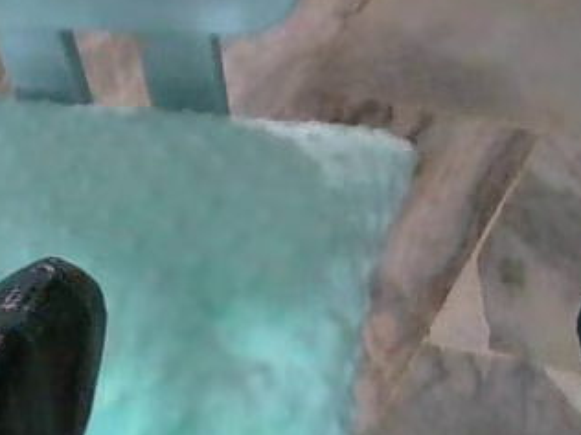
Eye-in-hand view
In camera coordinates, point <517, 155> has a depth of 0.96m.
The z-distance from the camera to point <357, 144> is 0.42m.
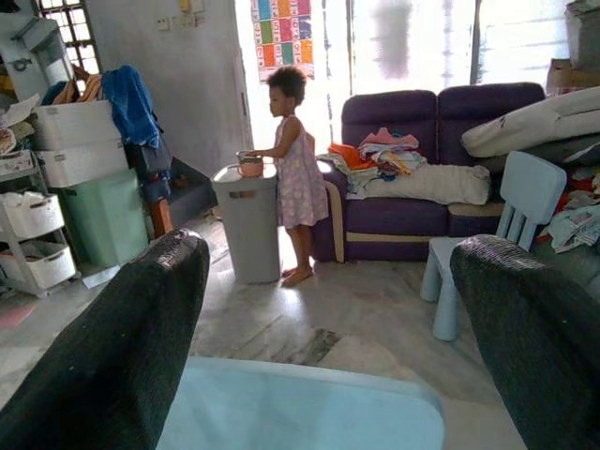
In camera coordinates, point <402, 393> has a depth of 0.41m.
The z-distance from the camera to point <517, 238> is 1.42m.
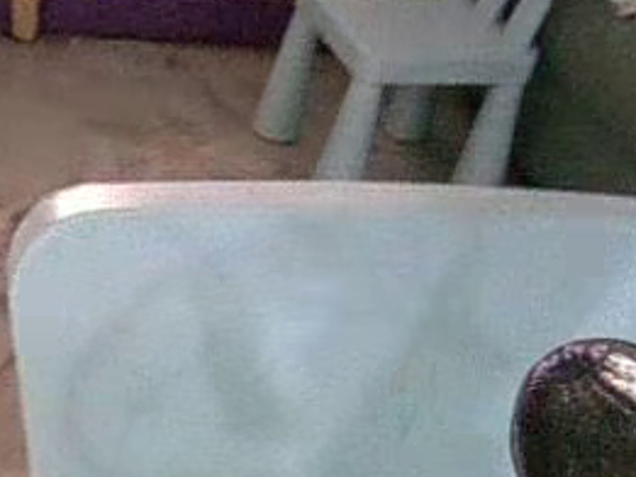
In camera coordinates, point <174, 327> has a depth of 0.40m.
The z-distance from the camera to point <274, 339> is 0.41m.
